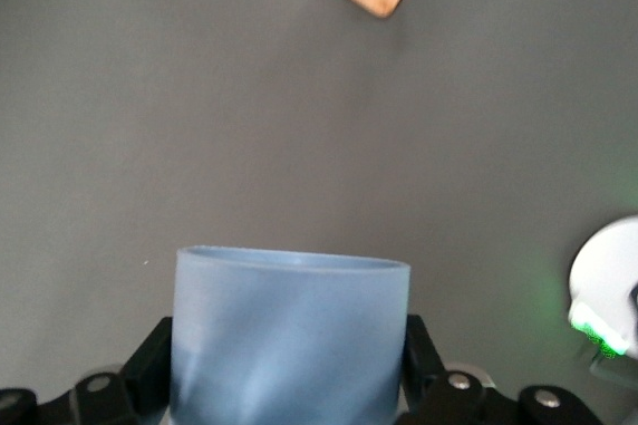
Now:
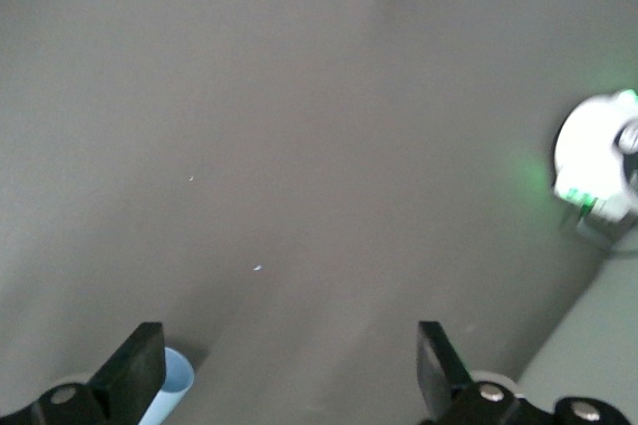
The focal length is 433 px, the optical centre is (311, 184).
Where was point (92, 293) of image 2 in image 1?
[59, 350]
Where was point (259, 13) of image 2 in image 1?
[207, 113]
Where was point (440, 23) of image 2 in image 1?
[418, 124]
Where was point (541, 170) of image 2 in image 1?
[554, 291]
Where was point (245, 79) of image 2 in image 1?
[194, 176]
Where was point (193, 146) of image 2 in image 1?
[145, 235]
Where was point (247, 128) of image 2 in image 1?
[196, 222]
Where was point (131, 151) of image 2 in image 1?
[88, 234]
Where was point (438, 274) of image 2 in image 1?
hidden
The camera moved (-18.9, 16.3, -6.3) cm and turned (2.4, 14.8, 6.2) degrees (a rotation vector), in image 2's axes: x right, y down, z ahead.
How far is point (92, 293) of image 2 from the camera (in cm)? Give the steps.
Match in image 1: (59, 350)
Lens distortion: small
With the camera's turn undone = (59, 350) rotated by (-2.4, -14.8, -6.2) degrees = (-102, 450)
Parallax in x = -102 - 92 = -194 px
Pixels from centre = -102 - 311 = -413 px
Depth = (focal length * move right - pixels from centre * move ahead) / parallax = (433 * (-18.9) - (-413) * (-6.3)) / (-194) = (-8183.7 - 2601.9) / (-194) = -10785.6 / (-194) = 55.6 cm
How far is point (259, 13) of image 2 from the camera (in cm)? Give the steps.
Match in image 1: (207, 113)
Lens distortion: small
With the camera's turn undone = (207, 113) rotated by (-2.4, -14.8, -6.2) degrees = (72, 144)
Parallax in x = 72 - 259 = -187 px
Pixels from centre = 72 - 311 = -239 px
Depth = (focal length * move right - pixels from centre * move ahead) / parallax = (433 * (-18.9) - (-239) * (-6.3)) / (-187) = (-8183.7 - 1505.7) / (-187) = -9689.4 / (-187) = 51.8 cm
